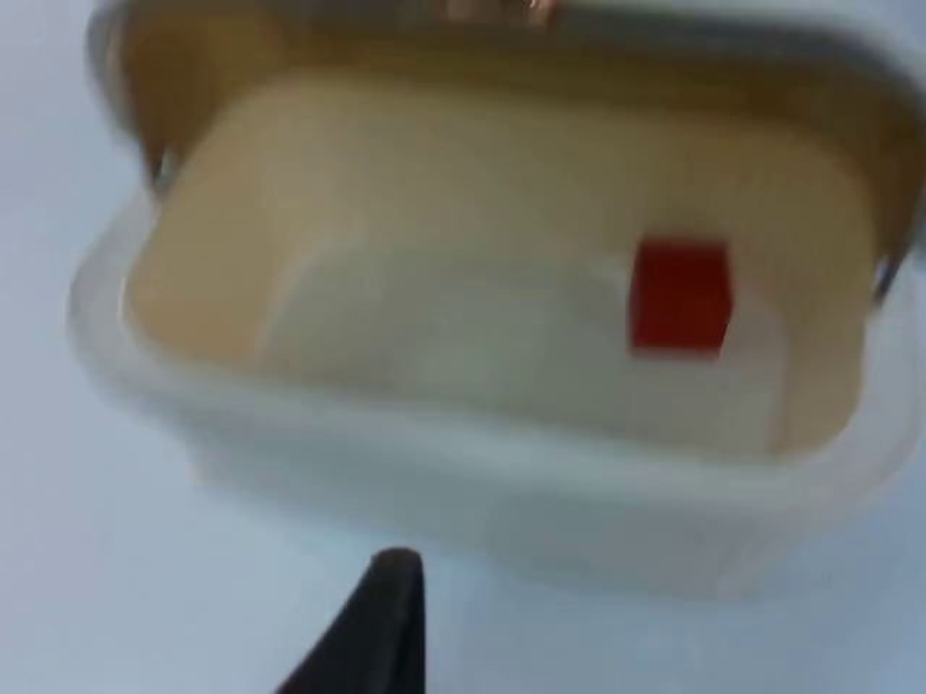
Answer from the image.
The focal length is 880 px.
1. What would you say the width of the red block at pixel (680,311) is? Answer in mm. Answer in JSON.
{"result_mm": 53}
